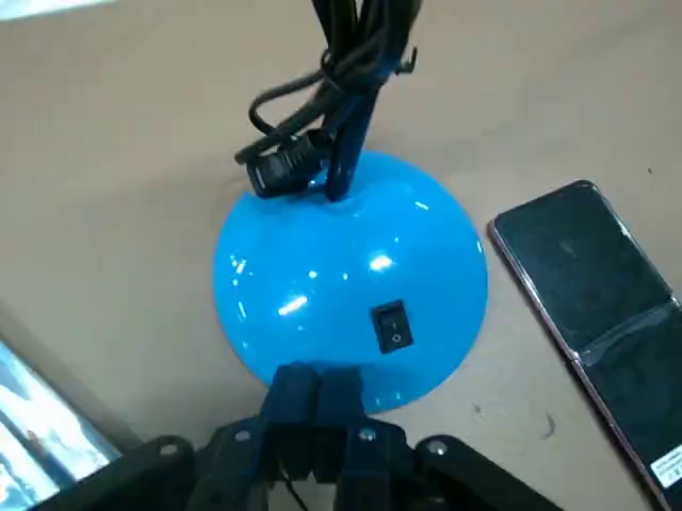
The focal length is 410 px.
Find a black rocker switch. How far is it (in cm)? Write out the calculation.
Pixel: (392, 324)
Edge pixels: (386, 304), (397, 349)
Apparent size = sqrt((397 - 386)^2 + (349 - 304)^2) = 46 px
Real size: about 2.1 cm
Depth = focal length * real size / apparent size = 410 * 2.1 / 46 = 18.7 cm
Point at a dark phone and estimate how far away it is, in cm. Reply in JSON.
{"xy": [597, 287], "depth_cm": 22.0}
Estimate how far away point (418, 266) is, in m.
0.213
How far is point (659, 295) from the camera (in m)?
0.222
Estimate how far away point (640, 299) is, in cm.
22.0
